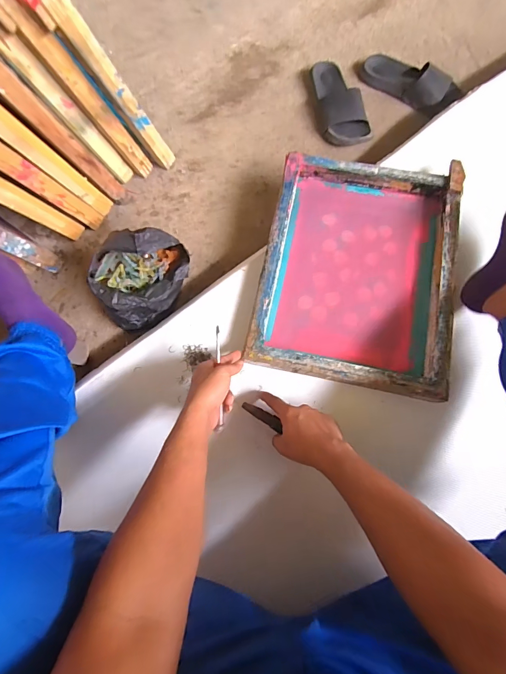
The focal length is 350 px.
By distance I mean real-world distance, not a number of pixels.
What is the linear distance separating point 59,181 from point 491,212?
3.045ft

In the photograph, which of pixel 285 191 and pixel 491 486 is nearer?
pixel 491 486

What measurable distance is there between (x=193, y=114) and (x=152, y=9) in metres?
0.428

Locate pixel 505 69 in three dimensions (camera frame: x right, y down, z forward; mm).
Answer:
(620, -659, 858)

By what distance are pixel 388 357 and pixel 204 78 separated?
873mm

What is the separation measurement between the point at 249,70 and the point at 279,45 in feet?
0.428

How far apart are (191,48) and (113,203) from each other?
56.2cm

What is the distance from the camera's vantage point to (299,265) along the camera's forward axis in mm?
704

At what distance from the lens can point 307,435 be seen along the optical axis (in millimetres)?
498

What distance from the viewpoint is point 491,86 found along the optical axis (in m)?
0.801

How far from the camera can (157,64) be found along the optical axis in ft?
3.176

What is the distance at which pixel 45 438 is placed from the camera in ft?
1.425

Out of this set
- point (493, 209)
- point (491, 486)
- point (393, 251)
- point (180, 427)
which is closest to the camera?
point (180, 427)

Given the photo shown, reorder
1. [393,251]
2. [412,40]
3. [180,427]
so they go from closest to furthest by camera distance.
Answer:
1. [180,427]
2. [393,251]
3. [412,40]

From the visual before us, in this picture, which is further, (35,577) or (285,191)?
(285,191)

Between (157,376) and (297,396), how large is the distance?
260 mm

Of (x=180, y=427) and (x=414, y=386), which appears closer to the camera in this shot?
(x=180, y=427)

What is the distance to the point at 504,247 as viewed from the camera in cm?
60.1

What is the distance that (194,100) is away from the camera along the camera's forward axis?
0.912m

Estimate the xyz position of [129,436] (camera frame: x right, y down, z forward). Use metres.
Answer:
(-0.219, 0.176, 0.618)

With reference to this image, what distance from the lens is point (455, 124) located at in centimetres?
82.1

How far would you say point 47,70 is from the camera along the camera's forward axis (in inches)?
22.17

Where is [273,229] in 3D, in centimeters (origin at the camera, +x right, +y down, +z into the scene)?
(4.1, -21.1, 68.7)
